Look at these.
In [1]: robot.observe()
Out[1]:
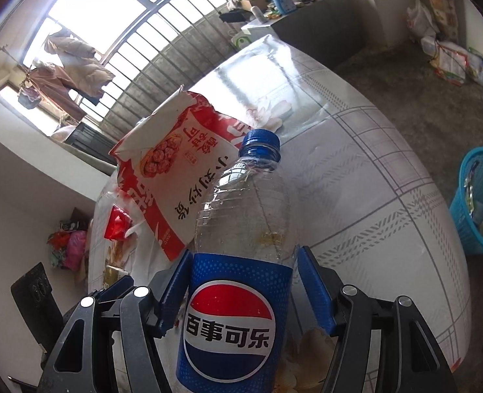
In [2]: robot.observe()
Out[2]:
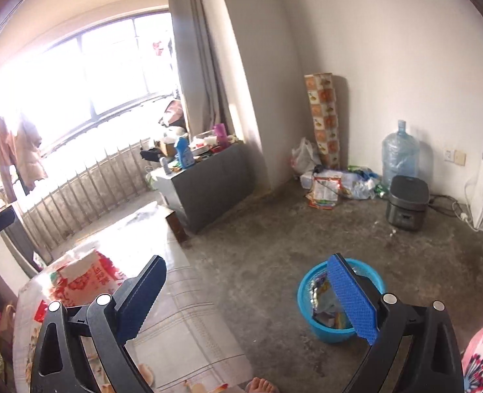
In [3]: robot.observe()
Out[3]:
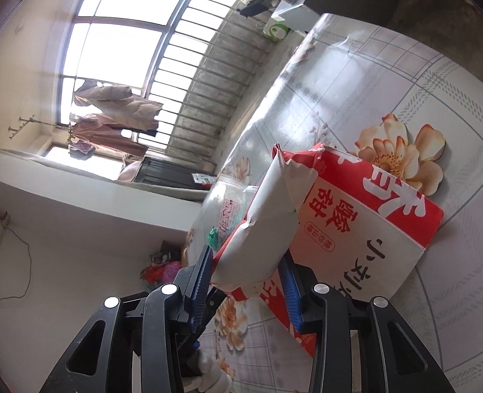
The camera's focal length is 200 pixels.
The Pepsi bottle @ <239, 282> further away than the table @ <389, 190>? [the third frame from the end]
No.
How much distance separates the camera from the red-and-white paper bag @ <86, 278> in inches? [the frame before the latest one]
11.6
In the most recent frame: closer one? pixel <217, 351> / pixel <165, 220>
pixel <217, 351>
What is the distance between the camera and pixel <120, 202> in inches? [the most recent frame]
47.6
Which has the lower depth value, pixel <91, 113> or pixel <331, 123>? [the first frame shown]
pixel <331, 123>
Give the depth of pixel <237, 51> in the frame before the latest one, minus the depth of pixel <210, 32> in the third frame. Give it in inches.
-18.2
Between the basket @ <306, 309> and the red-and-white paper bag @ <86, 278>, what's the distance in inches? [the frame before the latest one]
21.3
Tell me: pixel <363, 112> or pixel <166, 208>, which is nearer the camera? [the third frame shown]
pixel <363, 112>
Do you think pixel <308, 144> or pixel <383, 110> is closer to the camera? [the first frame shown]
pixel <308, 144>
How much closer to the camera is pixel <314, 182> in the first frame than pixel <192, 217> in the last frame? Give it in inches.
51.5
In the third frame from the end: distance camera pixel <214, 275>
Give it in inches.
3.5
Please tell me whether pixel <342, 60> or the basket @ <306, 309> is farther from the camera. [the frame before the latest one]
pixel <342, 60>
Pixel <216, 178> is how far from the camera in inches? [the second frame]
50.7
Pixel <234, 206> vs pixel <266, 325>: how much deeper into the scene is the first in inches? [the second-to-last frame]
31.9
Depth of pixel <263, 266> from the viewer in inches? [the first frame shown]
3.6
